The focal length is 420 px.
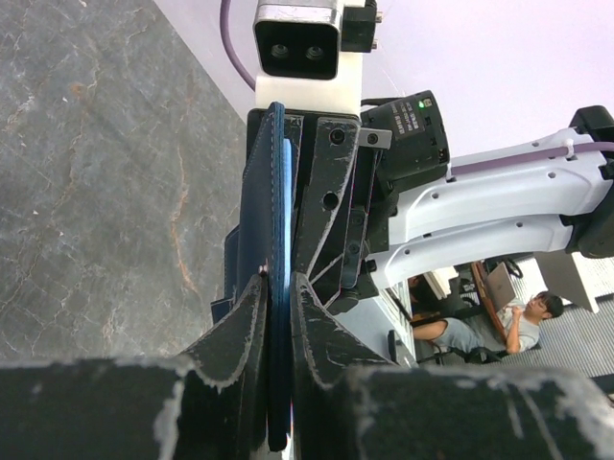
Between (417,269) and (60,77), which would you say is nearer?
(60,77)

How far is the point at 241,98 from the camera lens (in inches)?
26.50

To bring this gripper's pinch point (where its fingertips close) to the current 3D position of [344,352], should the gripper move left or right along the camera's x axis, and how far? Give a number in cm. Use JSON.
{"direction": "right", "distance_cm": 1.7}

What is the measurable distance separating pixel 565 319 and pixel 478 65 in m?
4.126

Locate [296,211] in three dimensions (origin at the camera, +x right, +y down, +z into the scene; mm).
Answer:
(-5, -9, 211)

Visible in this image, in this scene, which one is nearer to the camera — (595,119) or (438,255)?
(595,119)

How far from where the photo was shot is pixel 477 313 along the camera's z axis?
341.6 centimetres

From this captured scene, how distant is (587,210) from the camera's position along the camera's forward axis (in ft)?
1.222

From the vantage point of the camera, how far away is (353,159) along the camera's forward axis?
21.5 centimetres

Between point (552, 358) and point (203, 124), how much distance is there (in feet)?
14.047

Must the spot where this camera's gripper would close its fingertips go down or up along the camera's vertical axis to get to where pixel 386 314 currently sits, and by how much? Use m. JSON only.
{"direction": "down", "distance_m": 0.167}

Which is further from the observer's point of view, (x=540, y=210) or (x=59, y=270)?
(x=540, y=210)

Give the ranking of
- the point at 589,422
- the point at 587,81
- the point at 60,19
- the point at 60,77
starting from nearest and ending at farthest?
the point at 589,422, the point at 60,77, the point at 60,19, the point at 587,81

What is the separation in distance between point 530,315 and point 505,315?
0.617 feet

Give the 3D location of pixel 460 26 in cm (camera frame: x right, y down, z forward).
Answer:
(21.2, -28.4, 58.6)

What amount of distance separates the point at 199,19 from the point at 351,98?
18.81 inches

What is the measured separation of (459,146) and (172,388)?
0.750 meters

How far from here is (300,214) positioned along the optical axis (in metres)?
0.207

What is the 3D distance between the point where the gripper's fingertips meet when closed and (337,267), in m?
0.096

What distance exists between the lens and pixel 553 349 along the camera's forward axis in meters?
3.888

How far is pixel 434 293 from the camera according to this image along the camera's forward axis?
1483 mm

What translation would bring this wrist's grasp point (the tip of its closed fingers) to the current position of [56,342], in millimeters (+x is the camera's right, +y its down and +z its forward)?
(-164, 59, 127)

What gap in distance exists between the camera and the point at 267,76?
230 mm

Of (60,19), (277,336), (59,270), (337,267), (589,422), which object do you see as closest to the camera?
(589,422)

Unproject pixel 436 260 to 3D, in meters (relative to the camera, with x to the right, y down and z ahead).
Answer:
(0.133, 0.032, 0.438)

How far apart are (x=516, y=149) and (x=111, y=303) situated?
37.0 cm

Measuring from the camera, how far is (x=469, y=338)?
3342mm
